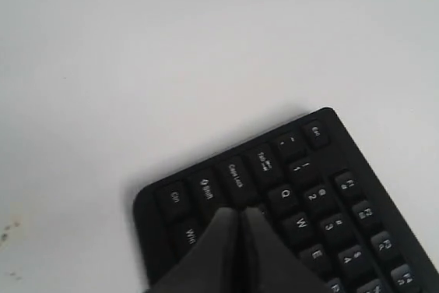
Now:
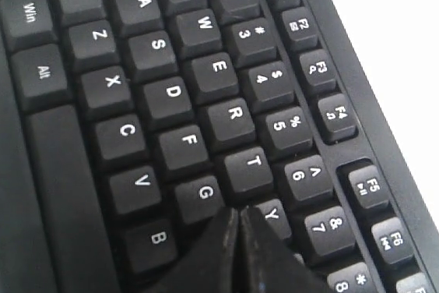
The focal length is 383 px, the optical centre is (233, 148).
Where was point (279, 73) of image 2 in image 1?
[360, 252]
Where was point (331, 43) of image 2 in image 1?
[391, 222]
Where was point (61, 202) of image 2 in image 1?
out of view
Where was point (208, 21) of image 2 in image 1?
[305, 221]
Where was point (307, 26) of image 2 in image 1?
[371, 213]
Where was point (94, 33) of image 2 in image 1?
hidden
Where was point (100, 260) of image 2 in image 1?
out of view
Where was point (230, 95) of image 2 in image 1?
[329, 273]
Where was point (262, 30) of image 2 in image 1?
[342, 222]
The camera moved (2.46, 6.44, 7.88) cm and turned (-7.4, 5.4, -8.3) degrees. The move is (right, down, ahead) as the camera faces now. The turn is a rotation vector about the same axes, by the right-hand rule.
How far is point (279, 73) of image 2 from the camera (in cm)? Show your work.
Match in image 1: (360, 252)
Lens distortion: small
With the camera's turn undone = (360, 252) rotated by (7.4, -5.4, 8.3) degrees = (306, 212)
Disparity in y = 212 - 73 = 139 px
Pixels from centre = 212 - 148 = 64 px
Depth = (focal length × move down - pixels from centre × move ahead) / disparity = (383 × 6.44 - 64 × 7.88) / 139 = (2466.52 - 504.32) / 139 = 1962.2 / 139 = 14.1 cm
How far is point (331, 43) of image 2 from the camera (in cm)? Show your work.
Match in image 1: (391, 222)
Lens distortion: small
With the camera's turn undone = (391, 222) rotated by (7.4, -5.4, 8.3) degrees = (340, 189)
Disparity in y = 189 - 43 = 146 px
Pixels from centre = 189 - 148 = 41 px
Depth = (focal length × move down - pixels from centre × move ahead) / disparity = (383 × 6.44 - 41 × 7.88) / 146 = (2466.52 - 323.08) / 146 = 2143.44 / 146 = 14.7 cm
